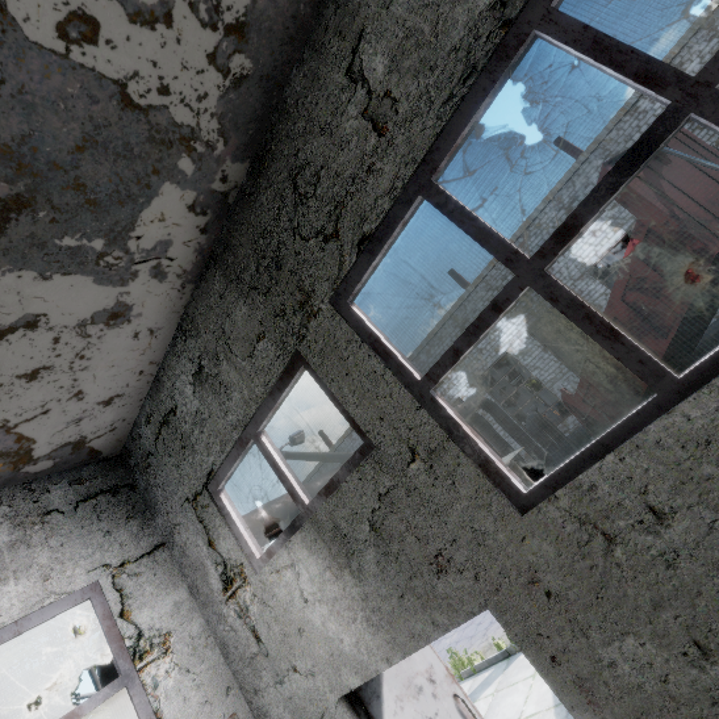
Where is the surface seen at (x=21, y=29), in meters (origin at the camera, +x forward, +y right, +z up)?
(2.63, -2.23, 2.17)

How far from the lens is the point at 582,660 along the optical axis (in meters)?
3.17

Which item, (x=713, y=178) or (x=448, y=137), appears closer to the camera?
(x=448, y=137)

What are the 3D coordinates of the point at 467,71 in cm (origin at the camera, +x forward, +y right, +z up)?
(313, 80, 215)

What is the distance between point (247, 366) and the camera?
493 centimetres

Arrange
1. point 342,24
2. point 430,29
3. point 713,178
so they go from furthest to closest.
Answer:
point 713,178 > point 342,24 > point 430,29

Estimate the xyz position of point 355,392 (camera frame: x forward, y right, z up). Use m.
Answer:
(4.06, -0.05, -0.31)

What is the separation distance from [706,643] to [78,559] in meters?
6.82

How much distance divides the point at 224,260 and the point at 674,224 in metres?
8.38

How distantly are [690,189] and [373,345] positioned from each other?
882cm

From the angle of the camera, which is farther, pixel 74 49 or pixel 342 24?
pixel 342 24

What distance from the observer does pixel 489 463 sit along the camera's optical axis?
343 centimetres

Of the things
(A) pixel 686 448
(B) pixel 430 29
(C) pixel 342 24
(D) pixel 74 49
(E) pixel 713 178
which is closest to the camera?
(A) pixel 686 448

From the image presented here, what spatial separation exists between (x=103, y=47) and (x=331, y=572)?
5.07 meters

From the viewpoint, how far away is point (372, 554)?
4.17 m

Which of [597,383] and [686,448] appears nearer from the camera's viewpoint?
[686,448]

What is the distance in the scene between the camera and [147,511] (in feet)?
22.0

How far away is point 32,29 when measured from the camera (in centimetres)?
266

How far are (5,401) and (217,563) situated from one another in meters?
3.32

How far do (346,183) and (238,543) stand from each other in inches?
179

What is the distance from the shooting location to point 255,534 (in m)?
8.56

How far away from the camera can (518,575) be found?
3363 mm

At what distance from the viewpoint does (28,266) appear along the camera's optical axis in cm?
377
